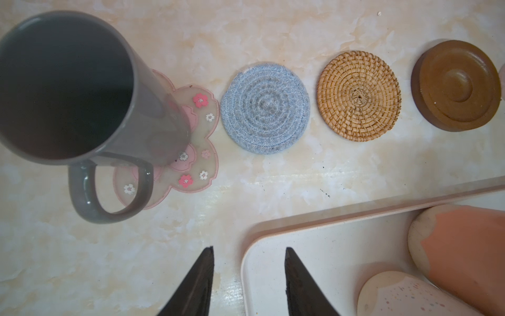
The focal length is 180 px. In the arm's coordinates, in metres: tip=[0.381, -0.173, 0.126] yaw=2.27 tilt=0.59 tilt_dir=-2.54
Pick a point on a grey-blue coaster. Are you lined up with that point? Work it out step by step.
Grey-blue coaster: at (265, 104)
Spot straight below the gripper: (243, 213)
Offset right in the picture ≈ 0.026 m
Offset up in the picture ≈ 0.121 m
Picture right, in the arm's axes = (cos(yaw), sin(yaw)) = (cos(2.27), sin(2.27)) = (-0.644, 0.765)
Picture up, in the arm's axes = (-sin(yaw), cos(yaw)) = (-0.765, -0.644)
Move = offset right * picture right + offset up * picture up = 0.026 * (-0.644, 0.765) + 0.121 * (-0.765, -0.644) = (-0.109, -0.058) m
Target = tip + move = (0.381, -0.173) + (-0.109, -0.058) = (0.272, -0.231) m
Length of the move = sqrt((-0.109)^2 + (-0.058)^2) = 0.123 m
Lined up (within 0.02 m)? 0.123 >= 0.02, so no
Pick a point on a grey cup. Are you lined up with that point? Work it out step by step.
Grey cup: at (86, 113)
Spot straight below the gripper: (243, 213)
Offset right in the picture ≈ -0.136 m
Offset up in the picture ≈ 0.090 m
Picture right, in the arm's axes = (cos(yaw), sin(yaw)) = (cos(2.27), sin(2.27)) = (-0.644, 0.765)
Picture up, in the arm's axes = (-sin(yaw), cos(yaw)) = (-0.765, -0.644)
Move = offset right * picture right + offset up * picture up = -0.136 * (-0.644, 0.765) + 0.090 * (-0.765, -0.644) = (0.019, -0.162) m
Target = tip + move = (0.381, -0.173) + (0.019, -0.162) = (0.400, -0.335) m
Length of the move = sqrt(0.019^2 + (-0.162)^2) = 0.163 m
Lined up (within 0.02 m)? 0.163 >= 0.02, so no
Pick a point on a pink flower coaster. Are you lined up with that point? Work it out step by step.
Pink flower coaster: at (190, 174)
Spot straight below the gripper: (243, 213)
Offset right in the picture ≈ -0.063 m
Offset up in the picture ≈ 0.041 m
Picture right, in the arm's axes = (cos(yaw), sin(yaw)) = (cos(2.27), sin(2.27)) = (-0.644, 0.765)
Picture up, in the arm's axes = (-sin(yaw), cos(yaw)) = (-0.765, -0.644)
Move = offset right * picture right + offset up * picture up = -0.063 * (-0.644, 0.765) + 0.041 * (-0.765, -0.644) = (0.009, -0.075) m
Target = tip + move = (0.381, -0.173) + (0.009, -0.075) = (0.390, -0.248) m
Length of the move = sqrt(0.009^2 + (-0.075)^2) = 0.076 m
Lined up (within 0.02 m)? 0.076 >= 0.02, so no
